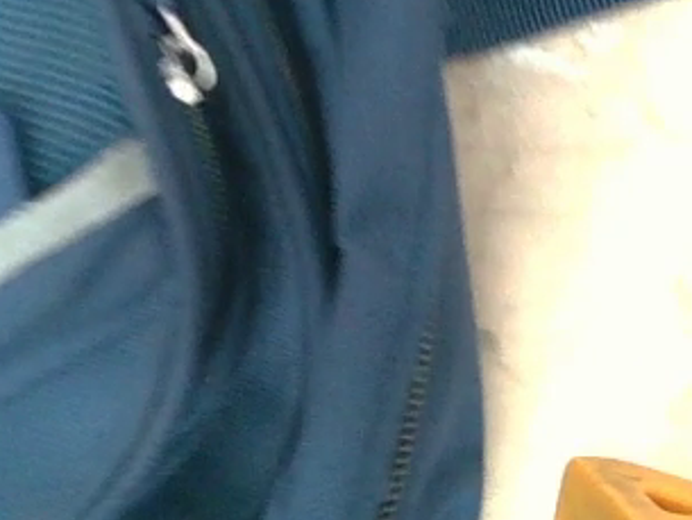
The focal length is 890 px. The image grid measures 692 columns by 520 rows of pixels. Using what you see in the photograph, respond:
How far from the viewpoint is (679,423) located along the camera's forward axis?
16.4cm

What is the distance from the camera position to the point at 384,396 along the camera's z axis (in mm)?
153

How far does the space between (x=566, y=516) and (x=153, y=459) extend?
0.266 ft

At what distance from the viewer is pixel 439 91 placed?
0.495 feet

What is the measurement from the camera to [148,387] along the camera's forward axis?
153 mm

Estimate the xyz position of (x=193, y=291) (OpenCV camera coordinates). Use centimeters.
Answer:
(-2.6, 0.5, 14.9)

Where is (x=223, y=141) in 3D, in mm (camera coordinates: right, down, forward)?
(-22, -21, 157)

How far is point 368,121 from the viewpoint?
152mm

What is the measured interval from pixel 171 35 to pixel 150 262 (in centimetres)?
4.0

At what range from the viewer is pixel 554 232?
171 millimetres

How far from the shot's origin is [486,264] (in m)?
0.174

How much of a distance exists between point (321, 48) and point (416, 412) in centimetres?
6.6

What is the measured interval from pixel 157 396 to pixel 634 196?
0.093 m

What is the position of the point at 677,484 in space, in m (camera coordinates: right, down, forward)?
(0.031, 0.021, 0.089)

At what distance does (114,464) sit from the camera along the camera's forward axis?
0.510 ft

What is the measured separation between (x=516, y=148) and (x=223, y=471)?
82mm

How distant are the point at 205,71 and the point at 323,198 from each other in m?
0.031

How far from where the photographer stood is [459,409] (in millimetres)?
165
